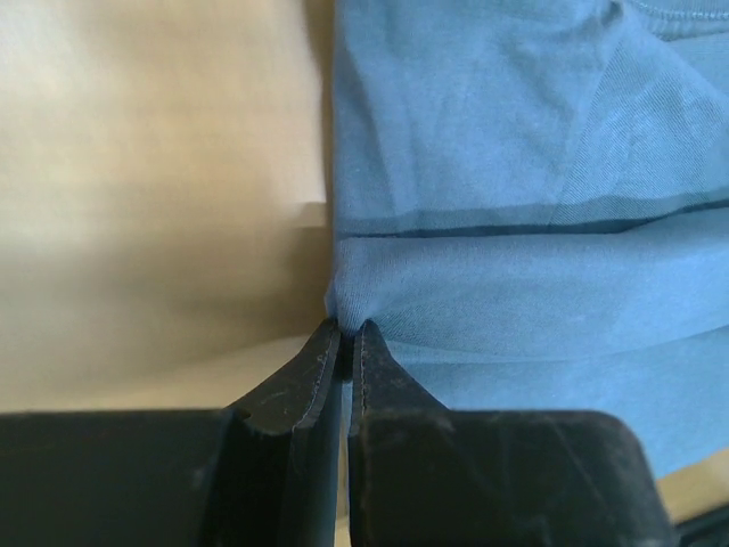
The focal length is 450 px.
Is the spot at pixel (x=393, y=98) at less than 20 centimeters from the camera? yes
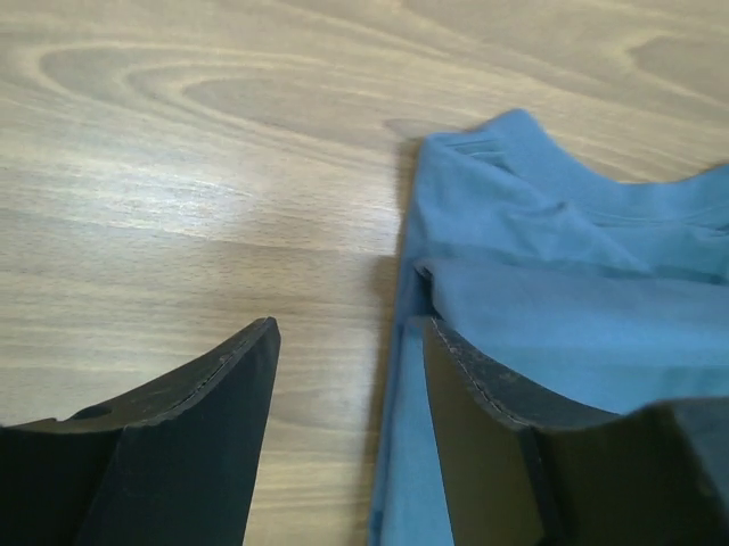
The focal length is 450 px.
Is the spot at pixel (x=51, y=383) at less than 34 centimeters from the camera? yes
